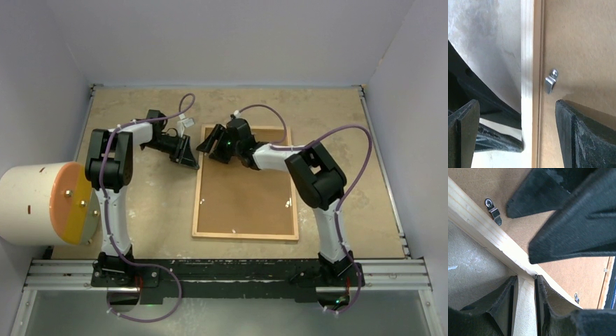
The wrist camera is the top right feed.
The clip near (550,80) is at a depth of 154 mm.
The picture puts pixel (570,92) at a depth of 146 mm.
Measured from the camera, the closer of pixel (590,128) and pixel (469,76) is pixel (590,128).
